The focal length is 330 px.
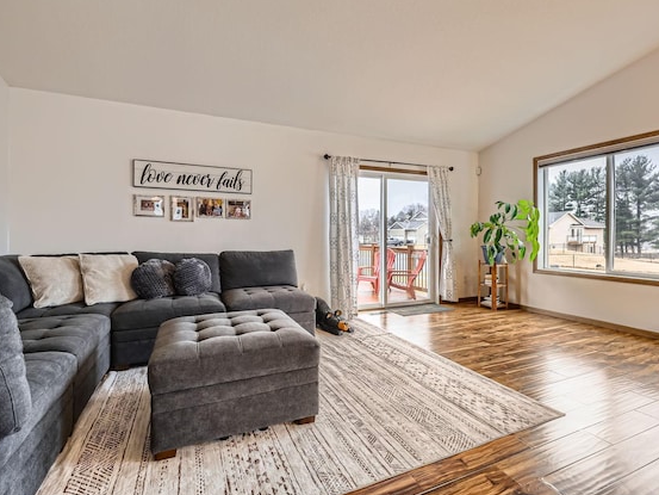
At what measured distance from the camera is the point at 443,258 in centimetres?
487

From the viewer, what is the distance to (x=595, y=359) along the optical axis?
9.03 feet

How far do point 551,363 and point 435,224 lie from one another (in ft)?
8.50

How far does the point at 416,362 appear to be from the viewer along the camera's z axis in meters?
2.66

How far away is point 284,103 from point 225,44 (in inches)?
35.7

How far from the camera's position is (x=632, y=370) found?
2.53m

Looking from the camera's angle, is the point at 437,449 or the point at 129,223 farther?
the point at 129,223

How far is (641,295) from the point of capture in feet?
11.3

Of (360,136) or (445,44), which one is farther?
(360,136)

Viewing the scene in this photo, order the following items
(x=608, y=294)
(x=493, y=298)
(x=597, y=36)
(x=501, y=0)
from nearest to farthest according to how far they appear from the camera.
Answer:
(x=501, y=0) < (x=597, y=36) < (x=608, y=294) < (x=493, y=298)

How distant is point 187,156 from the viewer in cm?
356

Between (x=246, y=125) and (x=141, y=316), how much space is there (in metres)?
2.37

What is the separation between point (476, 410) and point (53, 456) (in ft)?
6.89

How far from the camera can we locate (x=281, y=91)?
3343 mm

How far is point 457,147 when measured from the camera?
16.3ft

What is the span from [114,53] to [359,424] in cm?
328

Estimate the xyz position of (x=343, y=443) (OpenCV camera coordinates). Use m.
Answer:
(0.07, 0.96, 1.64)

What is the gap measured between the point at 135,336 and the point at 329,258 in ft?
7.64

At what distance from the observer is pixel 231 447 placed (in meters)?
1.59

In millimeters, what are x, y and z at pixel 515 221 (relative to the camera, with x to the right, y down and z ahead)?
(2615, -371, 4702)

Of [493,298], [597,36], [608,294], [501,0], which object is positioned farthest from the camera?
[493,298]

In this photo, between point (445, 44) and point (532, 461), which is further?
point (445, 44)

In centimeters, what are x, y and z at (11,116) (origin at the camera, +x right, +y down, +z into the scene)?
(-286, -118, 297)
